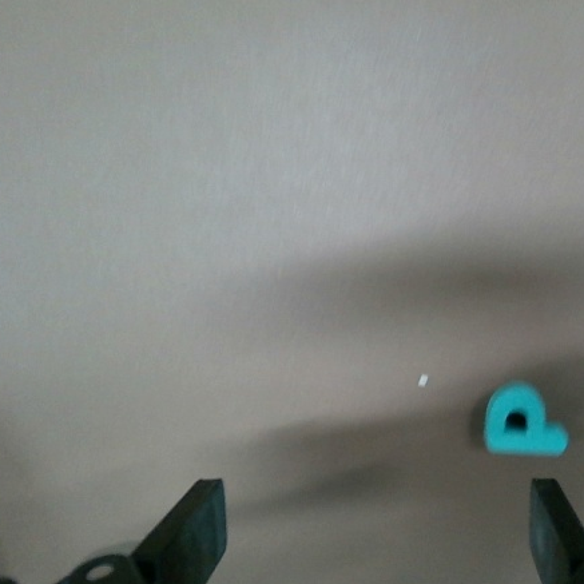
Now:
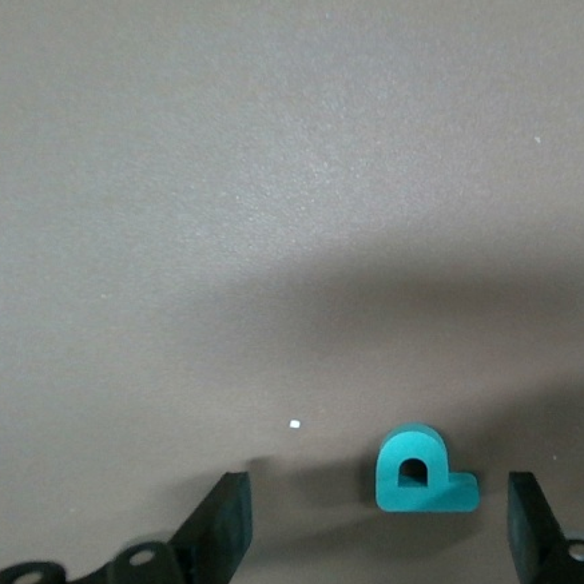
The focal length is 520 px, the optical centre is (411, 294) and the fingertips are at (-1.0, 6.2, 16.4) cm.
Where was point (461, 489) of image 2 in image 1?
[553, 437]
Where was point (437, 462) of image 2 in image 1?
[536, 413]
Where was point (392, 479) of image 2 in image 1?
[499, 426]
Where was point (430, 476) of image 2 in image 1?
[530, 425]
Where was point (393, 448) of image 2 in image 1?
[501, 401]
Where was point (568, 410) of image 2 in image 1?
out of view
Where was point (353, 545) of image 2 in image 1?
[462, 479]
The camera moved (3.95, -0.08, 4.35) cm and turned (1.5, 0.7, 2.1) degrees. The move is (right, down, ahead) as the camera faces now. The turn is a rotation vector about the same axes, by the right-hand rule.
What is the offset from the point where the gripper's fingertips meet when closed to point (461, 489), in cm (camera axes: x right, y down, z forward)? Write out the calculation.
Same point in image 1: (553, 437)
Lens distortion: small
With the camera's turn undone = (553, 437) rotated by (-1.5, -0.7, -2.1) degrees = (553, 446)
Parallax in x = 553 − 461 = 92 px
Pixels from centre = 553 − 411 = 142 px
Depth = (focal length × move right − pixels from centre × move ahead) / parallax = (520 × 3.95 − 142 × 4.35) / 92 = (2054 − 617.7) / 92 = 1436.3 / 92 = 15.6 cm
Right of the camera = (x − centre x) × depth / focal length = (461 − 411) × 15.6 / 520 = 1.5 cm
Down from the camera = (y − centre y) × depth / focal length = (489 − 294) × 15.6 / 520 = 5.8 cm
From the fingertips = (right, down, depth) − fingertips = (1.5, 5.8, 15.6) − (-1.0, 6.2, 16.4) = (2.5, -0.4, -0.8) cm
Between the fingers? maybe
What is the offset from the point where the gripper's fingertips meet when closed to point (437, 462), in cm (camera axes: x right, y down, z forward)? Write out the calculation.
Same point in image 1: (536, 413)
Lens distortion: small
With the camera's turn undone = (536, 413) rotated by (-1.5, -0.7, -2.1) degrees = (535, 422)
Parallax in x = 535 − 437 = 98 px
Pixels from centre = 535 − 411 = 124 px
Depth = (focal length × move right − pixels from centre × move ahead) / parallax = (520 × 3.95 − 124 × 4.35) / 98 = (2054 − 539.4) / 98 = 1514.6 / 98 = 15.5 cm
Right of the camera = (x − centre x) × depth / focal length = (437 − 411) × 15.5 / 520 = 0.8 cm
Down from the camera = (y − centre y) × depth / focal length = (462 − 294) × 15.5 / 520 = 5.0 cm
From the fingertips = (right, down, depth) − fingertips = (0.8, 5.0, 15.5) − (-1.0, 6.2, 16.4) = (1.8, -1.2, -0.9) cm
Between the fingers? maybe
